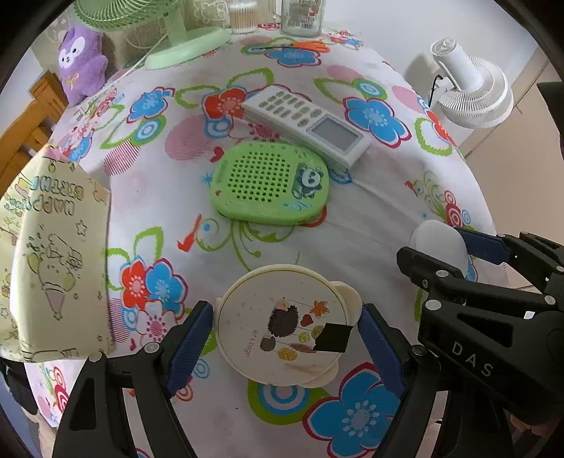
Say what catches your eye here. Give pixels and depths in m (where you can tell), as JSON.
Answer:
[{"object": "green panda speaker", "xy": [271, 186], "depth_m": 0.159}, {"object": "round cream lid", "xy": [282, 317], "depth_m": 0.109}, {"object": "flowered tablecloth", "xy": [352, 218], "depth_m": 0.162}, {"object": "purple plush", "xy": [82, 63]}, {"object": "yellow gift bag", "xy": [53, 254]}, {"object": "white fan", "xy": [472, 94]}]

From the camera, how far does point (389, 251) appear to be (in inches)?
6.14

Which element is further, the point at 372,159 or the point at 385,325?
the point at 372,159

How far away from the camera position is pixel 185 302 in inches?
5.57

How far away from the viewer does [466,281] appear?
7.3 cm

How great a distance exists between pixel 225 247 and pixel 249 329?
0.219 ft

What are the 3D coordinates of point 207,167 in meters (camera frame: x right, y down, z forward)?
(-0.066, -0.068, 0.171)

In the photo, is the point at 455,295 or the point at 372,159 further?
the point at 372,159

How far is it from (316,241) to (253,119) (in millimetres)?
134

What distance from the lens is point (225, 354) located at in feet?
0.357

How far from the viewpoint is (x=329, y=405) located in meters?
0.124

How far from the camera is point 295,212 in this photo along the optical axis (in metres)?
0.153

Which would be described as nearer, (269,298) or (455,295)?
(455,295)

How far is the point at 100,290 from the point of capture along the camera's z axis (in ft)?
0.422

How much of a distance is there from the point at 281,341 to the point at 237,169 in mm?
130

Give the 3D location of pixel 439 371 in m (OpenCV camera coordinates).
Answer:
(0.056, 0.045, 0.053)

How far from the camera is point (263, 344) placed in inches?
4.26

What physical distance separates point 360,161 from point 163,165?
18.4cm
